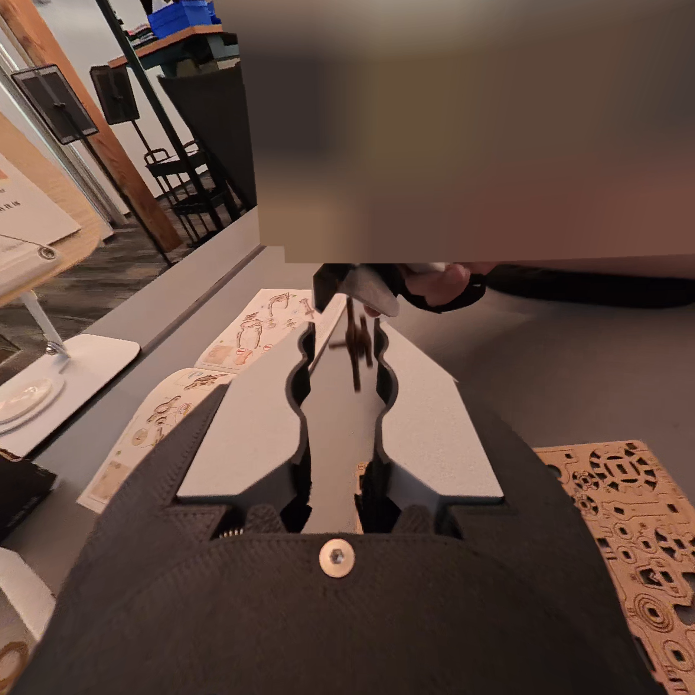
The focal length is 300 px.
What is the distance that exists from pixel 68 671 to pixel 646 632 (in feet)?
0.687

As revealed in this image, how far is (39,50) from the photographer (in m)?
1.875

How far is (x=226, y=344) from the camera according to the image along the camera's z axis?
1.148 feet

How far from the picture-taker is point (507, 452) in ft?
0.236

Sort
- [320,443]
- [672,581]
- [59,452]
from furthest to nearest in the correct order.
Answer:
[59,452]
[320,443]
[672,581]

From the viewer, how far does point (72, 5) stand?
3418mm

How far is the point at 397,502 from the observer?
0.244ft

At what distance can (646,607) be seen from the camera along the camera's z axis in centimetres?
13.6

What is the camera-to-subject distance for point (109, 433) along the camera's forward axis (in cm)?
28.9

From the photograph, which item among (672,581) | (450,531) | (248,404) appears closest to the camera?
(450,531)

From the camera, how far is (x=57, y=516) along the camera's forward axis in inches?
9.23

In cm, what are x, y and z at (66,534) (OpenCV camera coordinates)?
(-21.1, 14.1, 22.2)

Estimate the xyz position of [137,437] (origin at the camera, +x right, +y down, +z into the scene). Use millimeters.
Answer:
(-184, 80, 262)

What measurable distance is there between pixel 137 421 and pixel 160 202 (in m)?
4.856

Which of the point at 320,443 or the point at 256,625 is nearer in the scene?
the point at 256,625

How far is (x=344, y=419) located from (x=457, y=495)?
0.187 meters

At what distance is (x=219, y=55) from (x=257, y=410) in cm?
262.7

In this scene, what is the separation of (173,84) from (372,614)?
1049 mm

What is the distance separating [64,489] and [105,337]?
0.781 ft

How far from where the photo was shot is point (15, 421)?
0.318m

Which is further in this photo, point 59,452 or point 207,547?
point 59,452

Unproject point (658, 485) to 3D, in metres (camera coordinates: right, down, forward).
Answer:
(0.176, 0.078, 0.168)
